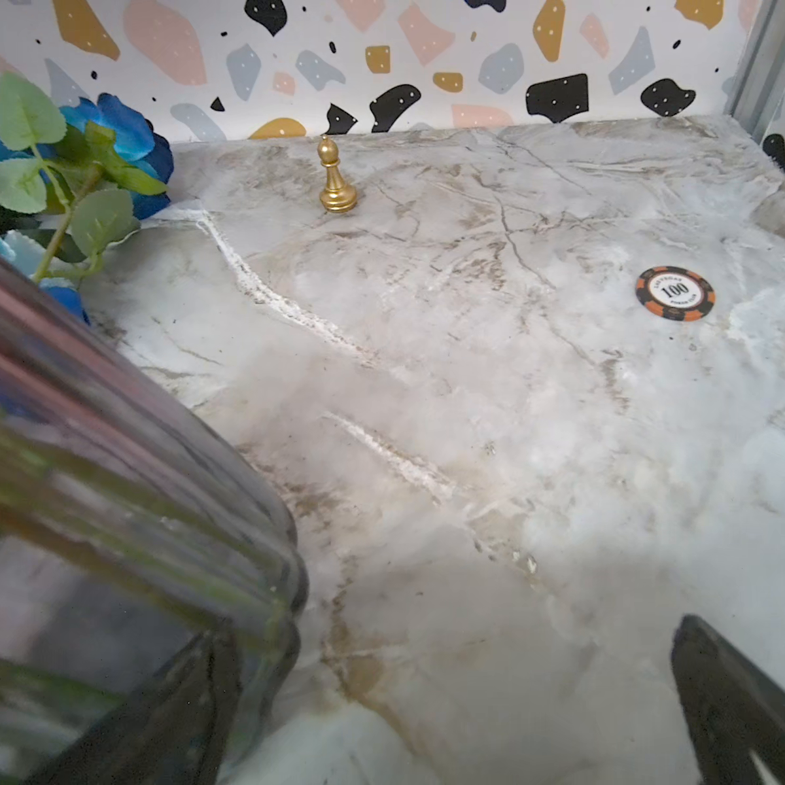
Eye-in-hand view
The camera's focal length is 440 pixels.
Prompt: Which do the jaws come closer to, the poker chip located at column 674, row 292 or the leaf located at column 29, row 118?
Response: poker chip

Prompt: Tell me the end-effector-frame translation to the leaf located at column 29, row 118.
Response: 24.7 cm to the left, 10.5 cm up and 22.3 cm forward

